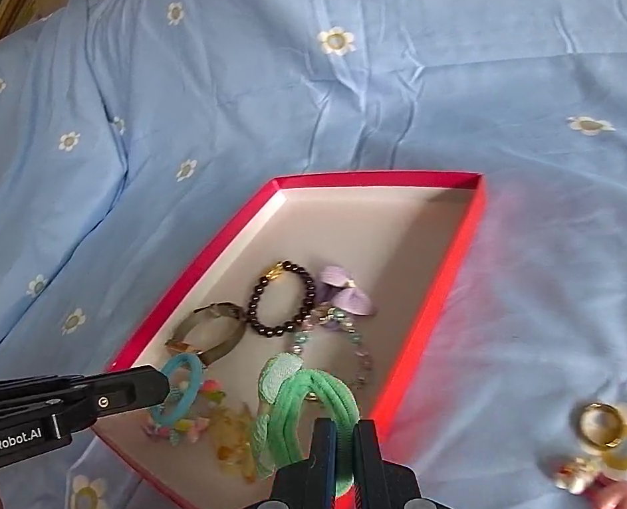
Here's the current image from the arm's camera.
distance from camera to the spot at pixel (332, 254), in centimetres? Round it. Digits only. 32
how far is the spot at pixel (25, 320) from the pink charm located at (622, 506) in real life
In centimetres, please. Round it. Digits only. 79
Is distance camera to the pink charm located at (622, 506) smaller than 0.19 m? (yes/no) yes
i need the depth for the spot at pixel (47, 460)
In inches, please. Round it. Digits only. 11
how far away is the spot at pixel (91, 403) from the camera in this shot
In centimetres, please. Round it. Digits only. 16
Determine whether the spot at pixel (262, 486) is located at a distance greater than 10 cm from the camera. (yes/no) yes
